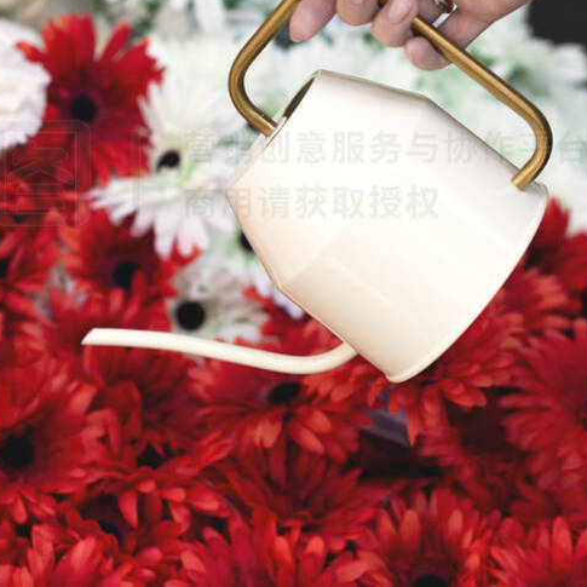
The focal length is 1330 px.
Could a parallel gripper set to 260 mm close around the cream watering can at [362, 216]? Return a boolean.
True
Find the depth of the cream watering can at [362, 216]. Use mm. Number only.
531
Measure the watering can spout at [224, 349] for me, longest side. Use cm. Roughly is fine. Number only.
11
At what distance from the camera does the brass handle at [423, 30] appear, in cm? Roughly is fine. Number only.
56
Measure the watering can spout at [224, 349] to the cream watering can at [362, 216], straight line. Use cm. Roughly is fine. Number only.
9
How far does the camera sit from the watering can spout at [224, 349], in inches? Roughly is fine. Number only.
22
